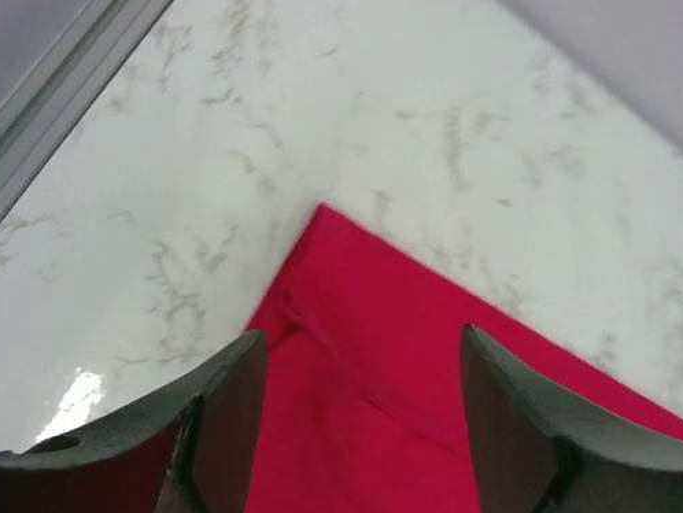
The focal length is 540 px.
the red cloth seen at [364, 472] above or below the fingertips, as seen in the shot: below
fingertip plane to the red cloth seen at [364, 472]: 50 mm
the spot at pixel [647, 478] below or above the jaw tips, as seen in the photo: below
